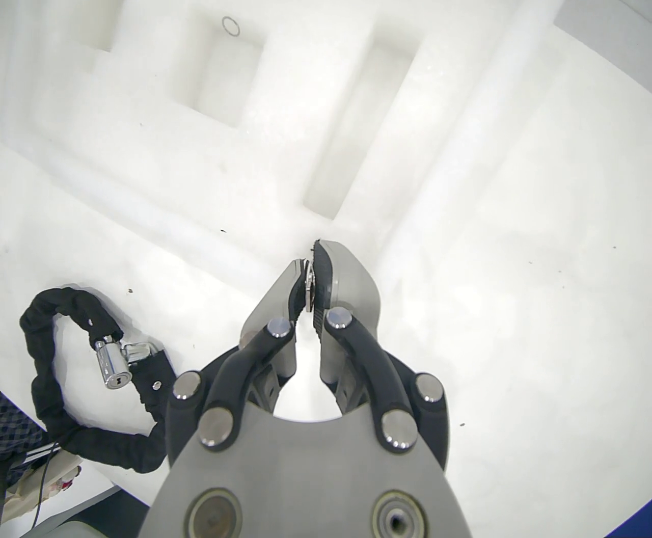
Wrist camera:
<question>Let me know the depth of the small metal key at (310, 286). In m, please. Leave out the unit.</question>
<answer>0.109</answer>
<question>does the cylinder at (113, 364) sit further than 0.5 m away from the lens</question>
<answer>no</answer>
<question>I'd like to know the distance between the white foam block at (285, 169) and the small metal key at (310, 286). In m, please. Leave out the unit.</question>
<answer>0.074</answer>
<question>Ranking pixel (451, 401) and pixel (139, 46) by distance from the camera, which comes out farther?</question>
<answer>pixel (451, 401)</answer>
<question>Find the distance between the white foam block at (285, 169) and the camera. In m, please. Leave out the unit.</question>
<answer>0.141</answer>
